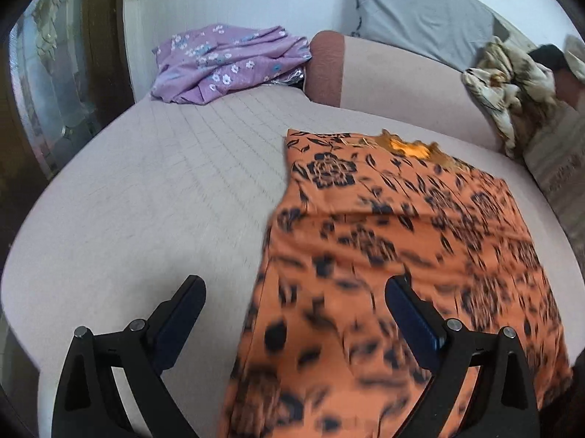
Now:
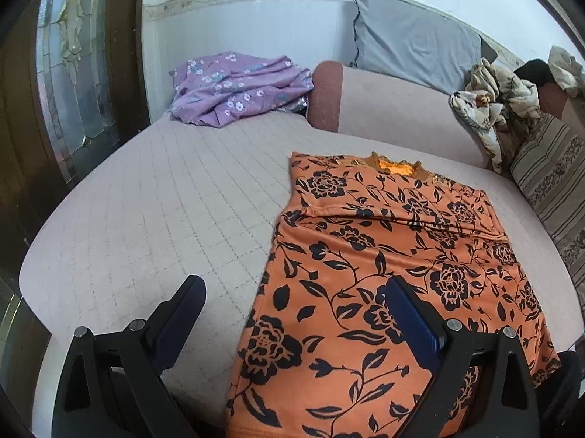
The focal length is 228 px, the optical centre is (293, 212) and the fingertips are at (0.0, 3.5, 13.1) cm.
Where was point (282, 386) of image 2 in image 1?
out of view
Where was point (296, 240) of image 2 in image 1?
[294, 250]
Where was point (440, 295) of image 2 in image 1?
[470, 316]
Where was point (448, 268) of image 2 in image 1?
[478, 279]
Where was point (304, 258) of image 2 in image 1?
[305, 275]
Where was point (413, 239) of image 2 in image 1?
[438, 243]
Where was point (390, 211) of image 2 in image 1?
[411, 206]
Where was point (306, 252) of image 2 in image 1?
[307, 266]
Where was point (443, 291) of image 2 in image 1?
[474, 309]
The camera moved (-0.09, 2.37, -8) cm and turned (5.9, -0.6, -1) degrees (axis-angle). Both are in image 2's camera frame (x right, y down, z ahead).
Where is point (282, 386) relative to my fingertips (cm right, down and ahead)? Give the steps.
Same point in image 1: out of view, so can't triangulate
Estimated depth ≈ 15.8 cm
Right of the camera ≈ -1.0 cm
Down from the camera ≈ 15.3 cm
From the fingertips = (right, down, depth) − fingertips = (-1.0, 15.3, 15.8) − (0.0, 3.5, 13.1) = (-1.0, 11.8, 2.7) cm
If I closed now, would that point be between the fingertips? no
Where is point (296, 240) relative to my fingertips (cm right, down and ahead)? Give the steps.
Same point in image 1: (294, 250)
Lens distortion: small
With the camera's turn undone = (294, 250) rotated by (-5.9, 0.6, 1) degrees = (296, 275)
Shift in y = 275 − 240 = 35 px
Pixels from centre = 275 − 212 = 63 px
Depth = (focal length × move down − pixels from centre × move ahead) ÷ shift = (228 × 2.37 − 63 × (-8)) ÷ 35 = (540.36 − (-504)) ÷ 35 = 1044.36 ÷ 35 = 29.8 cm
Right of the camera = (x − centre x) × depth ÷ focal length = (296 − 293) × 29.8 ÷ 228 = 0.4 cm
Down from the camera = (y − centre y) × depth ÷ focal length = (240 − 212) × 29.8 ÷ 228 = 3.7 cm
From the fingertips = (right, down, depth) − fingertips = (0.4, 3.7, 29.8) − (0.0, 3.5, 13.1) = (0.4, 0.2, 16.7) cm
If I closed now, would that point be between the fingertips? no
